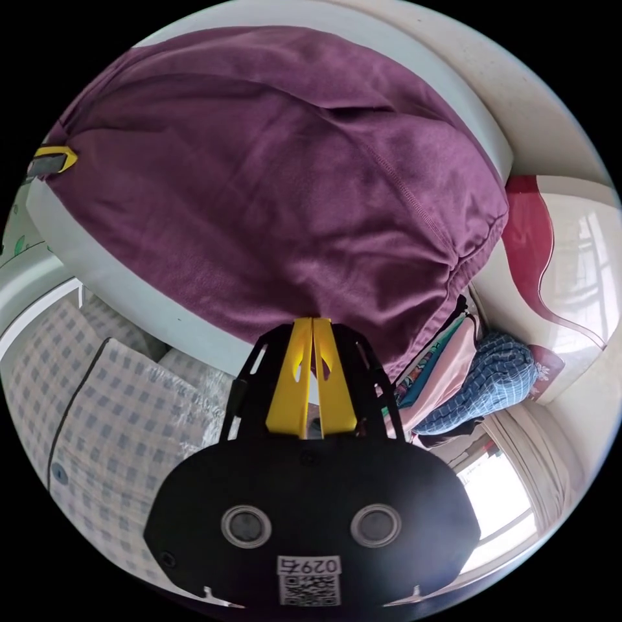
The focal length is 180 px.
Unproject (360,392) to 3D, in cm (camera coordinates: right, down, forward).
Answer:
(2.1, 3.2, 6.9)

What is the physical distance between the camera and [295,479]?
0.126 ft

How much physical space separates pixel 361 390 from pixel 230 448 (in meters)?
0.05

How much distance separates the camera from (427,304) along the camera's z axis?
155 millimetres

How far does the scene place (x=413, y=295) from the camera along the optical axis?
150 millimetres

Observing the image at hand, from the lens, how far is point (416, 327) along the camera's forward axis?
15.9 cm

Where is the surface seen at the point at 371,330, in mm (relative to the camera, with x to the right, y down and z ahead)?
(58, 14, 164)

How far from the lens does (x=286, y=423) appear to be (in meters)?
0.06

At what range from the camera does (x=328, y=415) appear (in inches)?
2.47

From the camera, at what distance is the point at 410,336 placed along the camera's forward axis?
0.16 meters

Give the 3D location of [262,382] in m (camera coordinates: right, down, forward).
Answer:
(-0.020, 0.029, 0.074)

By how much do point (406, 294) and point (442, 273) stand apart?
1.88 inches

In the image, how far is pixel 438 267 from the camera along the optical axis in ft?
0.48

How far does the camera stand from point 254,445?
0.05 m
